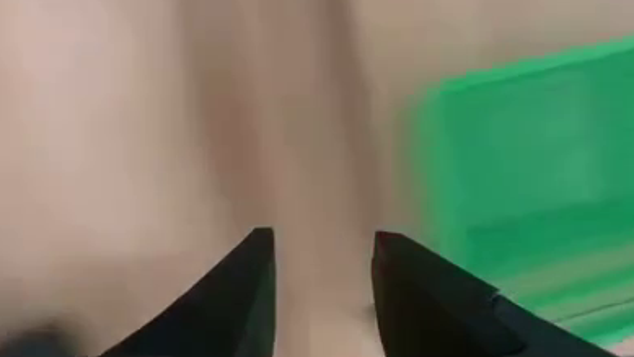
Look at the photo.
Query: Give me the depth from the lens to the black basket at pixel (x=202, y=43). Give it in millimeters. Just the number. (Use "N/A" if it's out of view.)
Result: N/A
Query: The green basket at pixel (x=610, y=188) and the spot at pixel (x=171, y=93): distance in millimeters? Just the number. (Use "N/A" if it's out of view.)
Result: 227
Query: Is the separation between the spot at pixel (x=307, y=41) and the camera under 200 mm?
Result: no
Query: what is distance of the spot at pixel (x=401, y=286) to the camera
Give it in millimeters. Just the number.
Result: 88
